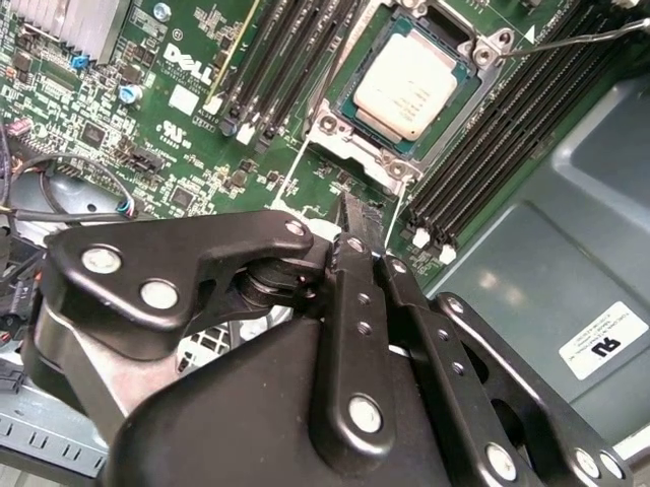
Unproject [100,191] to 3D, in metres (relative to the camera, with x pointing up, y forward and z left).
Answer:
(0.032, 0.251, 0.141)

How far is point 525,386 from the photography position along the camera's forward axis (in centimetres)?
9.8

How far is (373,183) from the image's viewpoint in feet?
0.773

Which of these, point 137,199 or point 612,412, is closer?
point 612,412

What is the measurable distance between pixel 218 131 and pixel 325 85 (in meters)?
0.064

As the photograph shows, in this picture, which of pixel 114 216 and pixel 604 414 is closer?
pixel 604 414

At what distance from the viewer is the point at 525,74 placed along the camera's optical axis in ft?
0.674

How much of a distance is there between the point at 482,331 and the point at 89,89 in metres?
0.224

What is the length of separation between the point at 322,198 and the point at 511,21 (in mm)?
132

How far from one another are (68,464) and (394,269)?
0.234 m

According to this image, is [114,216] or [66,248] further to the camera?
[114,216]

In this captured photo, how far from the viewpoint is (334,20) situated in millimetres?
193

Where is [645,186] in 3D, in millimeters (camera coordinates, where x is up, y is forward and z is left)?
(24, 169, -137)

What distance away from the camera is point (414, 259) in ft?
0.851

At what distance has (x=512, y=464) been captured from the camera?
0.067 meters

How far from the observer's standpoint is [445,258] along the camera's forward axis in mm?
238

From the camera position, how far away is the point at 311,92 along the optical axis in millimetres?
212
